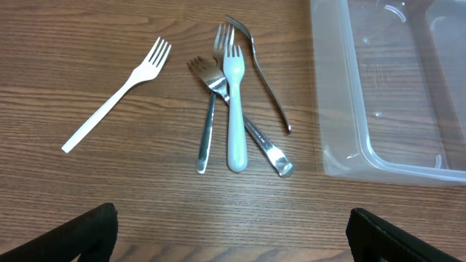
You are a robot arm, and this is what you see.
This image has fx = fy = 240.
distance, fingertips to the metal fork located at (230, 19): 0.31 metres.
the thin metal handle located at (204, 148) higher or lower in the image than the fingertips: Higher.
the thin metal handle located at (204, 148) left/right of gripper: Left.
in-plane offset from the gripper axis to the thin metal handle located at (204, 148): 0.03 metres to the left, 0.06 metres down.
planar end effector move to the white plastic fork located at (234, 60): 0.00 metres to the right, 0.02 metres up.
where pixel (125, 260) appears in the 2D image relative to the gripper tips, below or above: Below.
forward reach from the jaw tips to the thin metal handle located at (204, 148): 0.16 metres.
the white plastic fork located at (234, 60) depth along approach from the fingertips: 0.22 metres.
